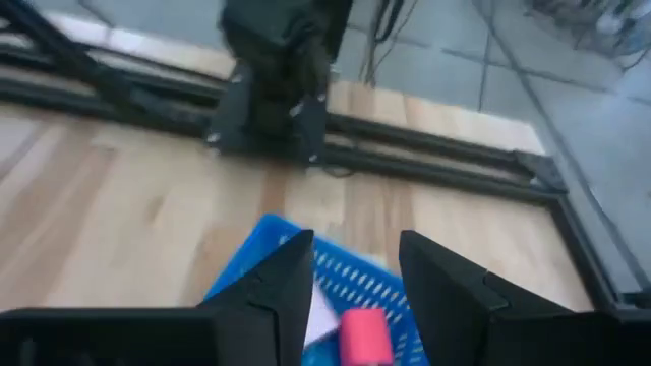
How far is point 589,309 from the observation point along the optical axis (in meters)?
0.33

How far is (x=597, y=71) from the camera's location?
3.08 metres

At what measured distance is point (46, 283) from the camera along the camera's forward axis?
23.9cm

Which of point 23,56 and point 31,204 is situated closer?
point 31,204

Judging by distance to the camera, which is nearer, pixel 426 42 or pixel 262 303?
pixel 262 303

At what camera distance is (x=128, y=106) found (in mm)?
335

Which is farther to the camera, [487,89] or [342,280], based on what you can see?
[487,89]

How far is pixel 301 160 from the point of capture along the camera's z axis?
34.1 centimetres

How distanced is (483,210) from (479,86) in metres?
2.36

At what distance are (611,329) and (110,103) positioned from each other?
402mm

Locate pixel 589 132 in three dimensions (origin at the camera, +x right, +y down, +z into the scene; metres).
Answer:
(1.893, -0.380, 2.352)

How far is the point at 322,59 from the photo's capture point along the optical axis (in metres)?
0.29

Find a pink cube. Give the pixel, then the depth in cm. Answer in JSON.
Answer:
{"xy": [363, 336], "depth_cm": 23.0}

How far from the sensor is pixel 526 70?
2.77 meters

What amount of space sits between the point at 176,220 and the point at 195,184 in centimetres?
4.3

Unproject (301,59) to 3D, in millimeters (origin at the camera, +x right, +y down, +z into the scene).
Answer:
(-20, -103, 269)

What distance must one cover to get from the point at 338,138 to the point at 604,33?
4.41 meters

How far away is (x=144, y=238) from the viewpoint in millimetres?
276
